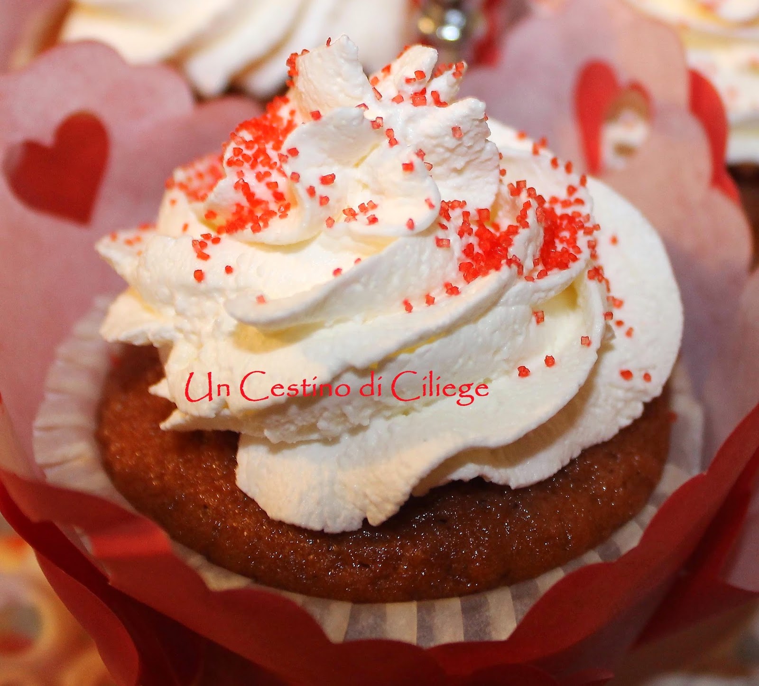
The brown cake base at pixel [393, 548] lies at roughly 130 mm from the camera.
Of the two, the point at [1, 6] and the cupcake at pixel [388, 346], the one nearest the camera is the cupcake at pixel [388, 346].
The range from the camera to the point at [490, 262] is 129 mm.
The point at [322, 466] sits 128 mm from the camera.
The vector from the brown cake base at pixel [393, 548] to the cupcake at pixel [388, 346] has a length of 24 mm.
